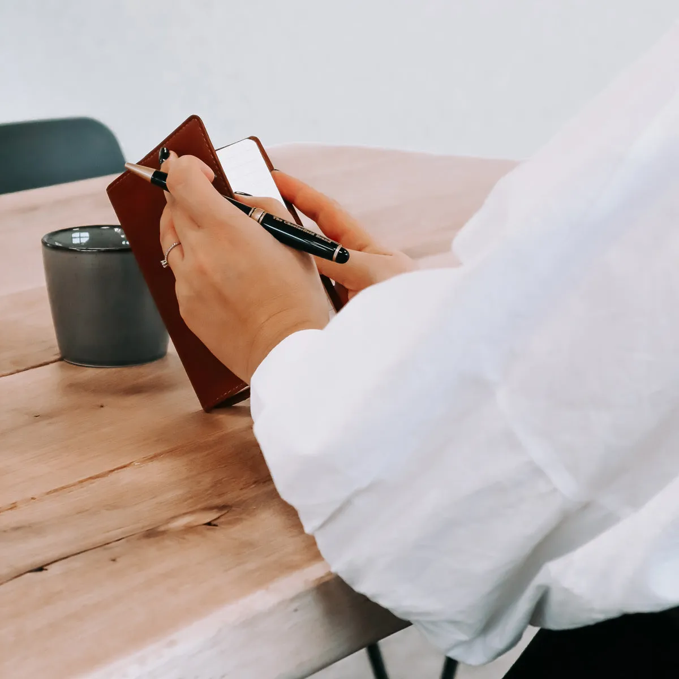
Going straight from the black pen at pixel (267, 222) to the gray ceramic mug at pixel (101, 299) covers 129 mm.
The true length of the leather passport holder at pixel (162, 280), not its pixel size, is 155 mm.
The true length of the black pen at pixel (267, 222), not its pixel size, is 135 mm.
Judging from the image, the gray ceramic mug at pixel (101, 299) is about 92 mm long.
